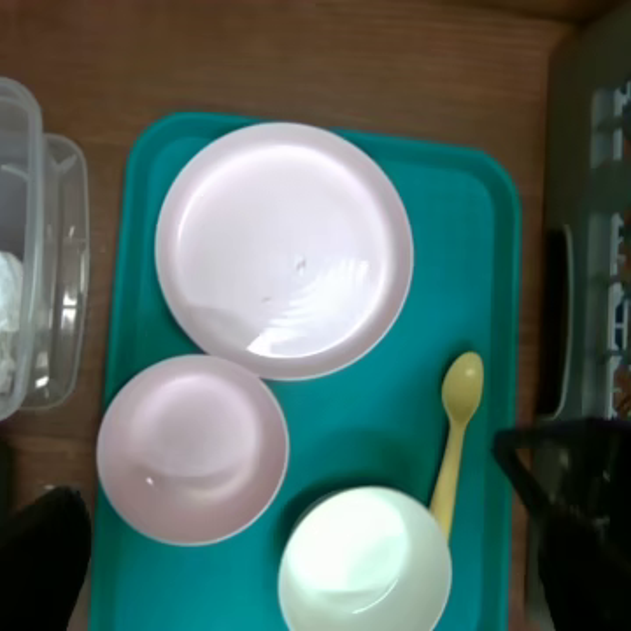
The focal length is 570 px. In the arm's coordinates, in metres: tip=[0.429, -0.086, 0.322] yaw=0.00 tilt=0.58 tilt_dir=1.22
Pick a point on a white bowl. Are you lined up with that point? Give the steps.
White bowl: pixel (283, 230)
Going straight down, the gripper lands at: (217, 399)
Error right in the picture ≈ 0.046 m
Error up in the picture ≈ 0.126 m
Picture right, in the arm's axes = (cos(yaw), sin(yaw)) = (cos(0.00), sin(0.00)) = (1.000, 0.000)
Picture up, in the arm's axes = (-sin(yaw), cos(yaw)) = (0.000, 1.000)
Move = error right × picture right + error up × picture up = 0.046 × (1.000, 0.000) + 0.126 × (0.000, 1.000) = (0.046, 0.126) m
Goal = tip + move = (0.429, -0.086) + (0.046, 0.126) = (0.475, 0.040) m
Distance to move = √(0.046² + 0.126²) = 0.134 m
Lined up (within 0.02 m)? 0.134 ≥ 0.02, so no
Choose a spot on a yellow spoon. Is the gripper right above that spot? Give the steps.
Yellow spoon: pixel (461, 388)
Going straight down, the gripper lands at: (217, 399)
Error right in the picture ≈ 0.185 m
Error up in the picture ≈ 0.009 m
Picture right, in the arm's axes = (cos(yaw), sin(yaw)) = (cos(0.00), sin(0.00)) = (1.000, 0.000)
Picture up, in the arm's axes = (-sin(yaw), cos(yaw)) = (0.000, 1.000)
Move = error right × picture right + error up × picture up = 0.185 × (1.000, 0.000) + 0.009 × (0.000, 1.000) = (0.185, 0.009) m
Goal = tip + move = (0.429, -0.086) + (0.185, 0.009) = (0.614, -0.077) m
Distance to move = √(0.185² + 0.009²) = 0.185 m
Lined up (within 0.02 m)? 0.185 ≥ 0.02, so no
